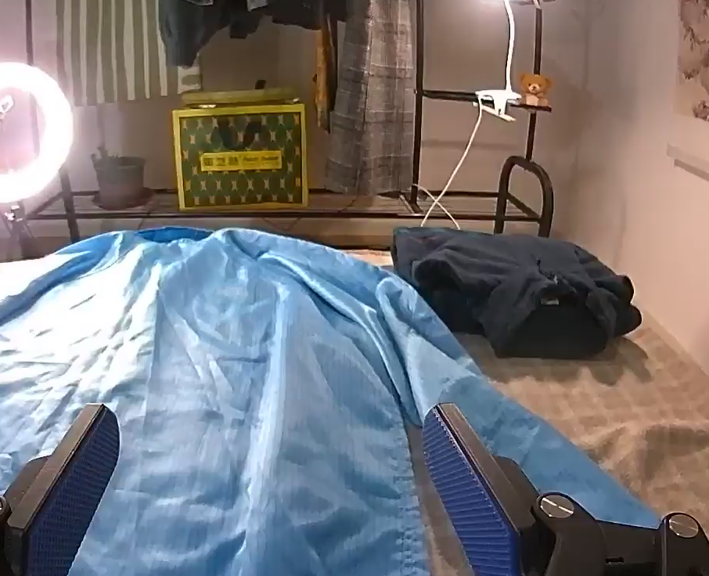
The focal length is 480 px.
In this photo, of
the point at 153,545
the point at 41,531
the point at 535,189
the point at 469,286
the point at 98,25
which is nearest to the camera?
the point at 41,531

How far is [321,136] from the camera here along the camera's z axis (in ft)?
3.916

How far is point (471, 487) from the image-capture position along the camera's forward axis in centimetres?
9.1

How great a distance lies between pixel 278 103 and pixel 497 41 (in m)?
0.817

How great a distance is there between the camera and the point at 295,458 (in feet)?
1.146

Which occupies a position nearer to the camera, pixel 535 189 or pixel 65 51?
pixel 65 51

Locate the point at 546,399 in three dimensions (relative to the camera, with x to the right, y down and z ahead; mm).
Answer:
(201, 113, 460)

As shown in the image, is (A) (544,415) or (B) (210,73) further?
(B) (210,73)

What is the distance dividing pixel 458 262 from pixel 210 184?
786 millimetres

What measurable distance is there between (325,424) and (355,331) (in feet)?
0.452

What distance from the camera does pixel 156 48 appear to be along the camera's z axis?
103.8cm

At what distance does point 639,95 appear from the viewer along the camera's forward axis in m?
1.216

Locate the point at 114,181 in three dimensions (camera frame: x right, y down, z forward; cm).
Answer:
(-65.8, -29.8, 119.3)

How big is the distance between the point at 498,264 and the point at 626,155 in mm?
1096

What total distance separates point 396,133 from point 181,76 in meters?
0.560

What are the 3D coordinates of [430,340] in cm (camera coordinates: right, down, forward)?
(8.1, 5.4, 50.1)

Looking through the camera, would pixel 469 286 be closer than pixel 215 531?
No

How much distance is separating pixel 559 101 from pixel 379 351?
1.550 meters

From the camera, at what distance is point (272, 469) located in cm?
33.5

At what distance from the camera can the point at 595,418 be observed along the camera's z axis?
0.432m

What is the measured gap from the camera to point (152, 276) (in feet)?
1.992

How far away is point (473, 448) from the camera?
0.099m

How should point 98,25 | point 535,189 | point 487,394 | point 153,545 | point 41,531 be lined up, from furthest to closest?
point 535,189
point 98,25
point 487,394
point 153,545
point 41,531
